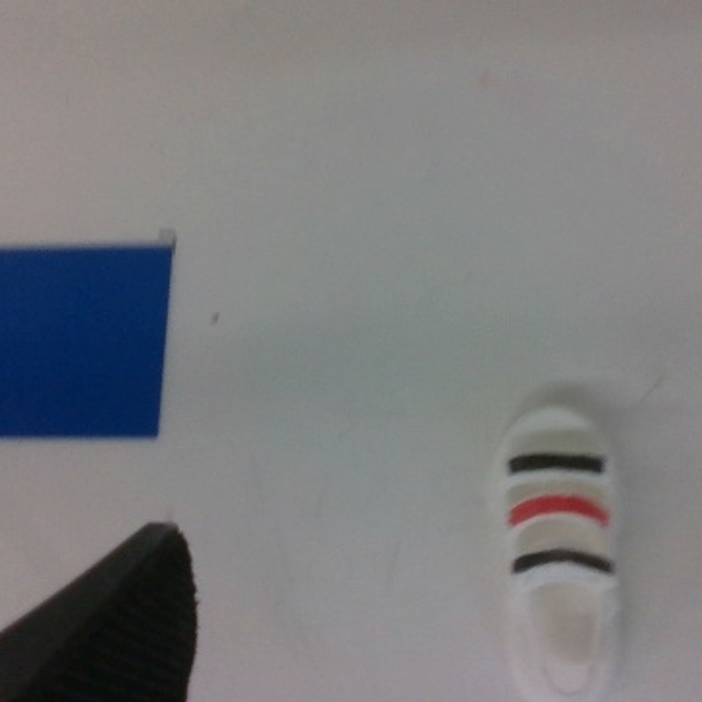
From the tips of the fingers, how far forward along the approach axis is the shoe in cm? Round it. Format: JSON
=> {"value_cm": 22}
Where does the shoe sit laterally compared with the fingertips in cm? Round it. Format: JSON Positive means right.
=> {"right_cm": 6}
